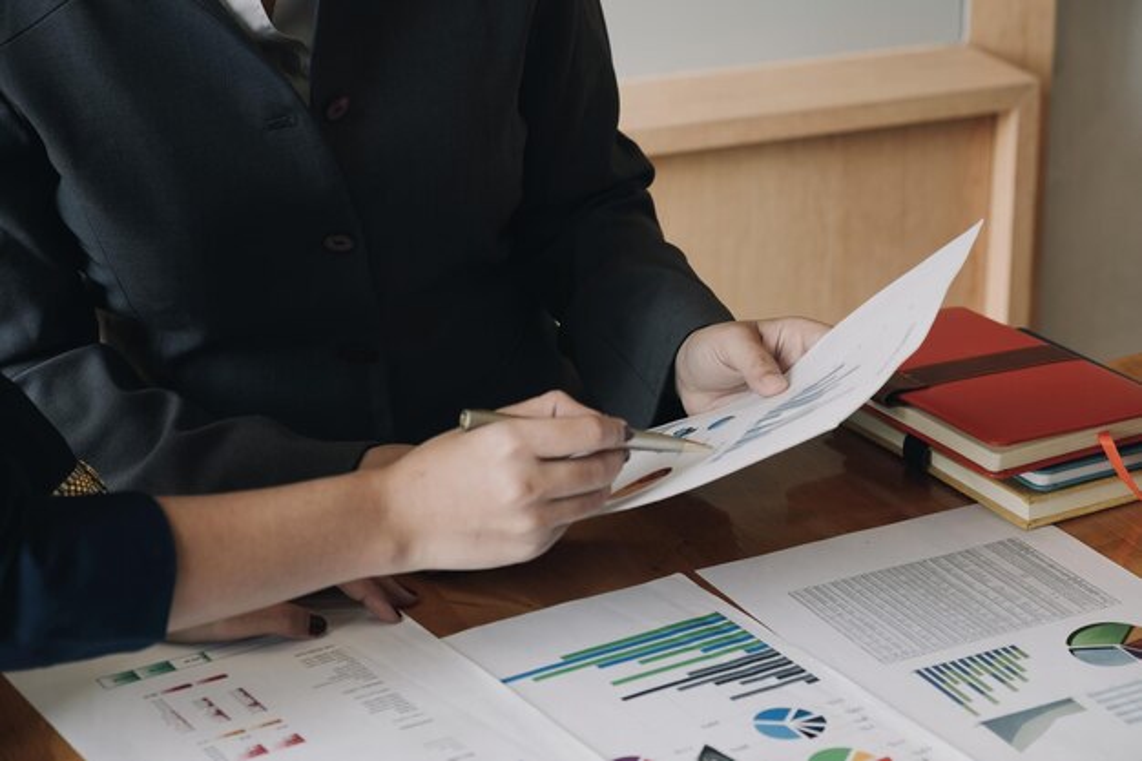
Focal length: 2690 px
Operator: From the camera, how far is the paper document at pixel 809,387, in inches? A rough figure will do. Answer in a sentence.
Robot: The estimated depth of the paper document at pixel 809,387 from the camera is 61 inches.
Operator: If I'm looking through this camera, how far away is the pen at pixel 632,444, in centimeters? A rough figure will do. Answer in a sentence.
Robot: In this image, the depth of the pen at pixel 632,444 is roughly 144 centimeters.
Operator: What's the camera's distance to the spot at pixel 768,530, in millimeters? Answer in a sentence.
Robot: From where the picture was taken, the spot at pixel 768,530 is about 1580 millimeters away.
